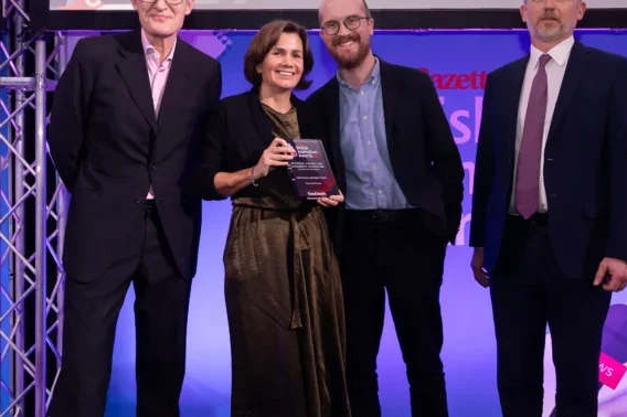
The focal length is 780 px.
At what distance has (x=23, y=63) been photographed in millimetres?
4397

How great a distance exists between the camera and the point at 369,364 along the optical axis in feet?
10.0

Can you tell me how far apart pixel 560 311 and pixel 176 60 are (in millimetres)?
1722

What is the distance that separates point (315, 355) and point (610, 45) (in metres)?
2.82

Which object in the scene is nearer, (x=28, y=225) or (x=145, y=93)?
(x=145, y=93)

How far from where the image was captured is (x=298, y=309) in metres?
2.73

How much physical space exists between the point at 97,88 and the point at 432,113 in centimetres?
126

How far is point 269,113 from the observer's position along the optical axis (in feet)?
9.24

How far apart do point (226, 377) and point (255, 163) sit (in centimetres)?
227

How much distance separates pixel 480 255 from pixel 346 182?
0.69m

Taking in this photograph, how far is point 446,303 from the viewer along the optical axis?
4590 millimetres

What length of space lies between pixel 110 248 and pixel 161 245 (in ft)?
0.60

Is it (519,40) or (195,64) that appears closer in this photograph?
(195,64)

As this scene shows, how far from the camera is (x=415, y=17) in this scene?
13.3ft

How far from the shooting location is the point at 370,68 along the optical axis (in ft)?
10.0

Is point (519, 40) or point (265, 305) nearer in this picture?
point (265, 305)

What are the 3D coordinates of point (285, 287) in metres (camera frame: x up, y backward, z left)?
(-0.28, -2.73, 0.10)

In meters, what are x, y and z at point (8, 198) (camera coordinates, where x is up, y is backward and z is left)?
(0.06, -4.44, 1.72)

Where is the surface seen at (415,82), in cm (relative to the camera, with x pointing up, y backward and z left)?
(50, -306, -40)

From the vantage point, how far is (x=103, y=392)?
9.34 ft

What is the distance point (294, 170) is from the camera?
2.64 m
